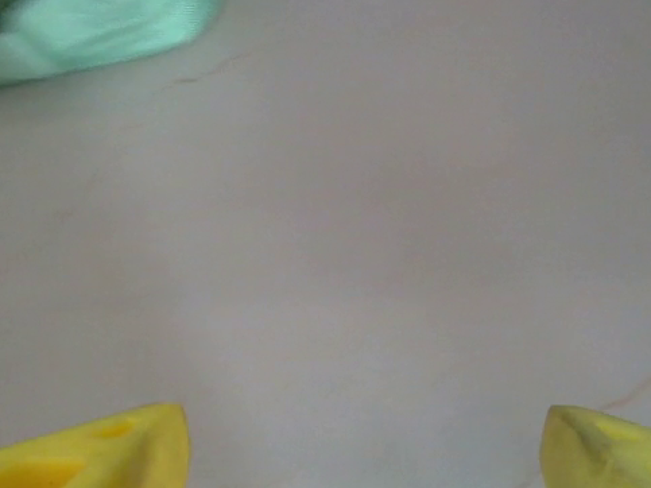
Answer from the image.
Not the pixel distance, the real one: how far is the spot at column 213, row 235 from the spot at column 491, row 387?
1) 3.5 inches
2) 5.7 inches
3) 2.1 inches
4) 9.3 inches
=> 2)
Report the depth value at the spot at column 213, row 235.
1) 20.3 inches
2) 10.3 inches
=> 2)
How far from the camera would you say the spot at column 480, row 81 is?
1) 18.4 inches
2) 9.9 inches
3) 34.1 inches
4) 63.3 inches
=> 2)
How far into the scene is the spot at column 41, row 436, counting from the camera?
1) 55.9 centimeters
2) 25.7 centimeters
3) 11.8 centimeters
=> 2)
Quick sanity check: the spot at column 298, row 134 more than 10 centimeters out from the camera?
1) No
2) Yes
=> 2)
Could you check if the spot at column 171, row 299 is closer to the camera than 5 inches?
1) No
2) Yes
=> 1)
